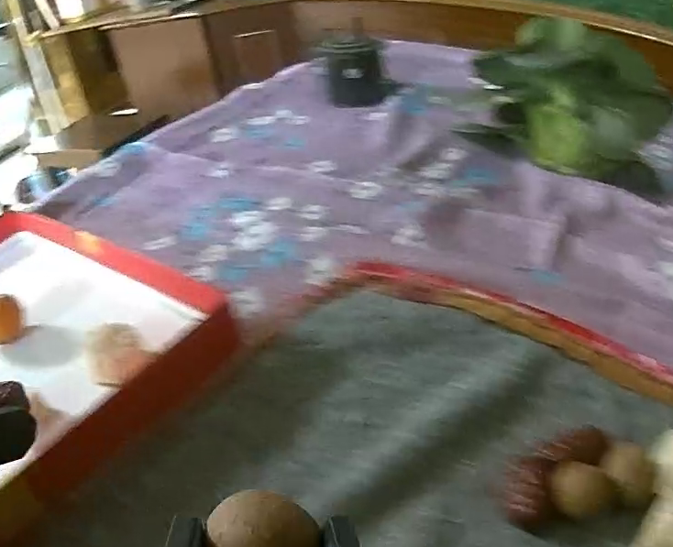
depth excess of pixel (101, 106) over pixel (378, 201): 171.1 cm
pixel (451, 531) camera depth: 18.7 cm
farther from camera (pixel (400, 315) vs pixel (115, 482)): pixel (400, 315)
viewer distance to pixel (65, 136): 153.0 cm
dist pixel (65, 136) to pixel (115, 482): 158.3 cm
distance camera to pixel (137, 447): 22.3 cm
